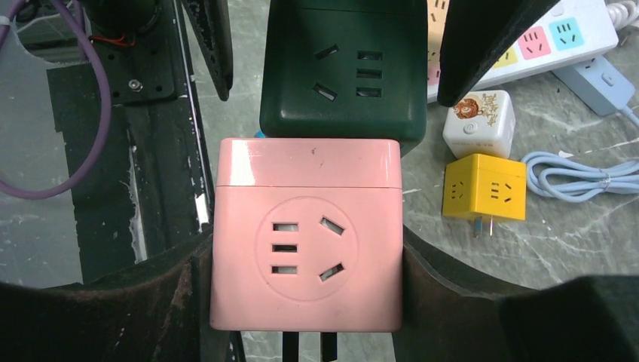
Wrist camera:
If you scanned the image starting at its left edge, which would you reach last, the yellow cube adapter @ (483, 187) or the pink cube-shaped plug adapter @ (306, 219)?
The yellow cube adapter.

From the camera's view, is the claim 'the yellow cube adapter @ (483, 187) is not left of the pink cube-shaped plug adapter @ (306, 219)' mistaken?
No.

